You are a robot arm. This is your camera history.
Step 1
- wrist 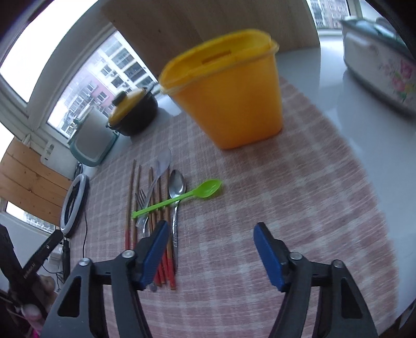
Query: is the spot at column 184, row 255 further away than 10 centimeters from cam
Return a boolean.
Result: True
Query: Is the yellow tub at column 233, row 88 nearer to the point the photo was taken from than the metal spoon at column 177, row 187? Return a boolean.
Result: True
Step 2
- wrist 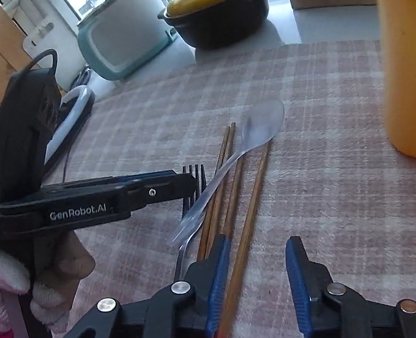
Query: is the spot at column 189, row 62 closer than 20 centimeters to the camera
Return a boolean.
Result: False
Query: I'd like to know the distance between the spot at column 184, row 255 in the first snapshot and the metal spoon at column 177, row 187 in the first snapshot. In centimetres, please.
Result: About 10.7 centimeters
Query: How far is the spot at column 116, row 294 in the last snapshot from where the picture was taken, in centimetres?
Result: About 20.3 centimeters
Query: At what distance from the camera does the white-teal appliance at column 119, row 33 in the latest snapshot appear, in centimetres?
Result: About 38.0 centimeters
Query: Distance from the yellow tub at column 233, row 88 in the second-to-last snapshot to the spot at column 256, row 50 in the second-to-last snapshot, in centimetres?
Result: About 4.8 centimeters
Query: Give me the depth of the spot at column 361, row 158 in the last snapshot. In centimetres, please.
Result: About 16.2 centimeters
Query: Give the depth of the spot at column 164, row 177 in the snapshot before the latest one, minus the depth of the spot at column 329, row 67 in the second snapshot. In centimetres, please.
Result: 6.3 centimeters
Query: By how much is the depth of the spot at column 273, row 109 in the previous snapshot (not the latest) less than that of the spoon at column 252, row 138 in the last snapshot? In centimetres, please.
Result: 4.2 centimeters
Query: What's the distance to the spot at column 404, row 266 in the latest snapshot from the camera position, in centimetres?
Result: About 11.0 centimeters
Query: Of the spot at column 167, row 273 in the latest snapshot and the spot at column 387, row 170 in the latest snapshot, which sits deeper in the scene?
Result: The spot at column 167, row 273 in the latest snapshot
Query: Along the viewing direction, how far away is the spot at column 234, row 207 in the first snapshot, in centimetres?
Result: About 20.7 centimeters
